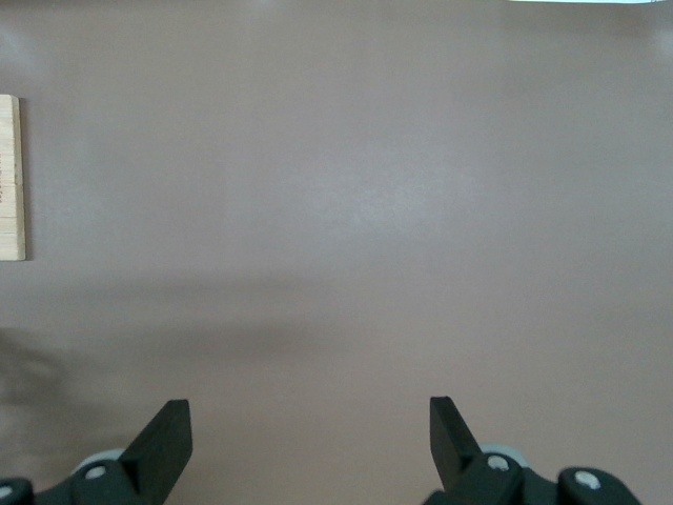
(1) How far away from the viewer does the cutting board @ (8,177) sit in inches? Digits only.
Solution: 22.8
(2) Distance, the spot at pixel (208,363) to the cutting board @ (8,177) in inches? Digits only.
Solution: 15.5
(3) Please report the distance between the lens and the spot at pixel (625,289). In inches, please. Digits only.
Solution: 26.1
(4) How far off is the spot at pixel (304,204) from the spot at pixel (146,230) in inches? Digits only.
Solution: 9.5
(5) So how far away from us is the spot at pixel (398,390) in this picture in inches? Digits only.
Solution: 25.7
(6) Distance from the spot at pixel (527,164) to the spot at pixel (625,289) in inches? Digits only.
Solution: 10.4
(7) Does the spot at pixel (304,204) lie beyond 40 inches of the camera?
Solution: no
